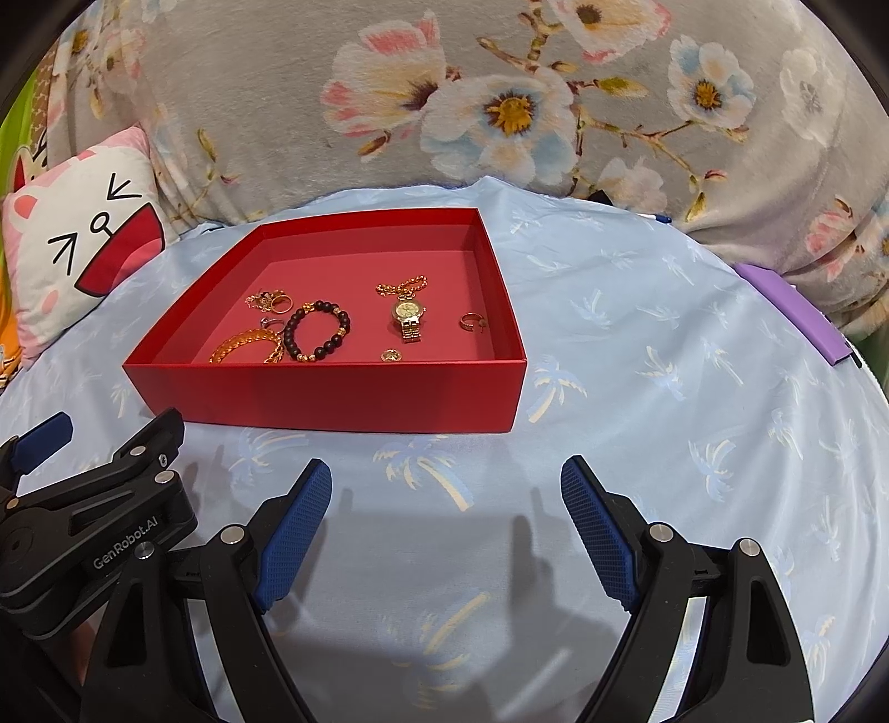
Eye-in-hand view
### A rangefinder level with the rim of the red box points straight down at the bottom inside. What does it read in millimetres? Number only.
47

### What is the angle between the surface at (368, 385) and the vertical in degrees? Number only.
2

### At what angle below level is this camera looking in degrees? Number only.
40

